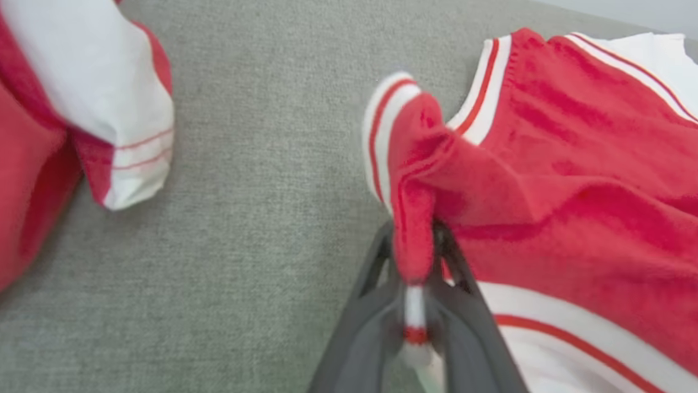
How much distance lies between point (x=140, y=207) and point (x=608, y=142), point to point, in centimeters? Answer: ~19.2 cm
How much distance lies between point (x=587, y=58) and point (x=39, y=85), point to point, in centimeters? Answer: ~24.2 cm
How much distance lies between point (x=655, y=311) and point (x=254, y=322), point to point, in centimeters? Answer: ~13.1 cm
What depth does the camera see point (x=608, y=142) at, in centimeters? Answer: ~17.8 cm
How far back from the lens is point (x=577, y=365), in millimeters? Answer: ~123 mm
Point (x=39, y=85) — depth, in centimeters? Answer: ~10.7 cm
